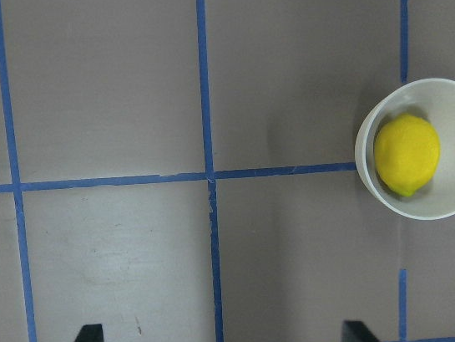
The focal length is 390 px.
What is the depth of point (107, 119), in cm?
47.3
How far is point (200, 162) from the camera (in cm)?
48.4
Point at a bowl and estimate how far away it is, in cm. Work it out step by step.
Pixel: (427, 98)
Edge pixels: (404, 85), (404, 216)
Size in the image = 216 − 85 = 131 px
True size ≈ 15.0 cm
Distance = focal length × true size ÷ size in the image = 390 × 15.0 ÷ 131 = 44.7 cm
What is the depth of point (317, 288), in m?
0.516
